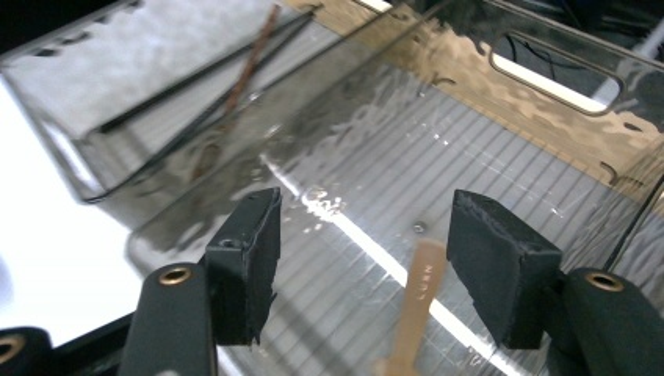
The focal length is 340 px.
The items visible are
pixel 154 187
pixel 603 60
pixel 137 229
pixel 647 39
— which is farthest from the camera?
pixel 647 39

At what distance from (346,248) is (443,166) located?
0.306ft

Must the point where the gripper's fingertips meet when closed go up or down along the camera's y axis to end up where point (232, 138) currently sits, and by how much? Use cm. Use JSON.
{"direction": "up", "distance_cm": 3.5}

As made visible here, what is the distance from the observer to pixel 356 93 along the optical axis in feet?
0.691

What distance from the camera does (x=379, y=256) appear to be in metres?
0.215

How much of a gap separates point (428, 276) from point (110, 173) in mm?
247

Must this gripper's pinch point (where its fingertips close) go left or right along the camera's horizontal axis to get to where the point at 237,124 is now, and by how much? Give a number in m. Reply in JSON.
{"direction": "left", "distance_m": 0.062}

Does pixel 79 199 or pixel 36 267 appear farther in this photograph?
pixel 36 267

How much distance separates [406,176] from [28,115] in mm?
240

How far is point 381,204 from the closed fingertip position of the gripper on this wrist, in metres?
0.124

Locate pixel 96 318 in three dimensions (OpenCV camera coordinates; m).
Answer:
(-0.146, 0.081, 0.209)

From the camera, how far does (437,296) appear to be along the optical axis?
0.201m

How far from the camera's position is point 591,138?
0.756 feet

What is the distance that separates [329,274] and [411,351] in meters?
0.063

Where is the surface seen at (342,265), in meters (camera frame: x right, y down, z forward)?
(0.007, 0.049, 0.214)

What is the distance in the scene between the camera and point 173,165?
175mm

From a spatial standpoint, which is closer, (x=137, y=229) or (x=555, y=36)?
(x=137, y=229)

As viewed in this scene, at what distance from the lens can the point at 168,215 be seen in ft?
0.522

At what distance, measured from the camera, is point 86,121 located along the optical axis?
0.925 ft

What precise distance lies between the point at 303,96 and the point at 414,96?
0.360 ft

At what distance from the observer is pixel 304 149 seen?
21.4 cm

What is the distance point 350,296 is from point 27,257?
0.738ft

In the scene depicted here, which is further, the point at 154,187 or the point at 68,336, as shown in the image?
the point at 68,336

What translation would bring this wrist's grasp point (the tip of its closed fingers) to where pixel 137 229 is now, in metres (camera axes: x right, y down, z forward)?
(-0.095, 0.012, 0.038)

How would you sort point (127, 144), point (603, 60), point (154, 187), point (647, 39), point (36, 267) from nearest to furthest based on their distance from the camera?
point (154, 187), point (603, 60), point (36, 267), point (127, 144), point (647, 39)

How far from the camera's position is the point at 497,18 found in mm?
229

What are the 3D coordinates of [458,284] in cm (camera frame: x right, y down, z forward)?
(7.6, 5.7, 20.3)
